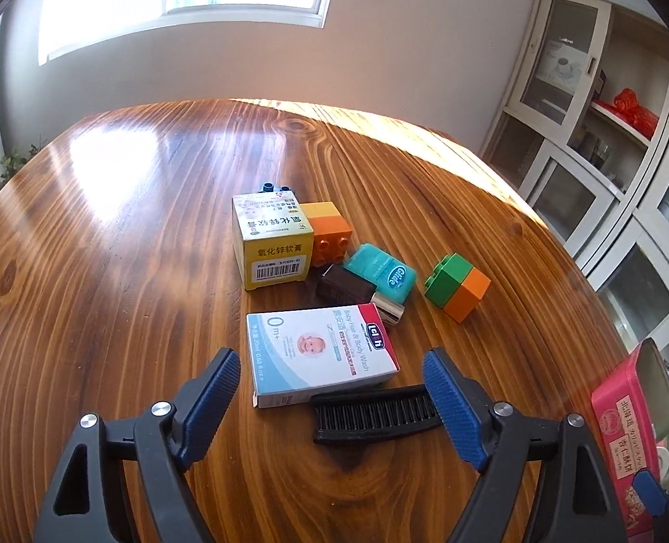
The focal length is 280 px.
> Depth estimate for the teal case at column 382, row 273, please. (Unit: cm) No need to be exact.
20 cm
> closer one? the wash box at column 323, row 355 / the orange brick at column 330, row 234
The wash box
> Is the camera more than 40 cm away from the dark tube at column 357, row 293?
No
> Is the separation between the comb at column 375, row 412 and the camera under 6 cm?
No
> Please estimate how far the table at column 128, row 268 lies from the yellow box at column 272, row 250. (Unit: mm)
119 mm
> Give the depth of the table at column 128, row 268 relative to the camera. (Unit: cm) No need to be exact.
17 cm
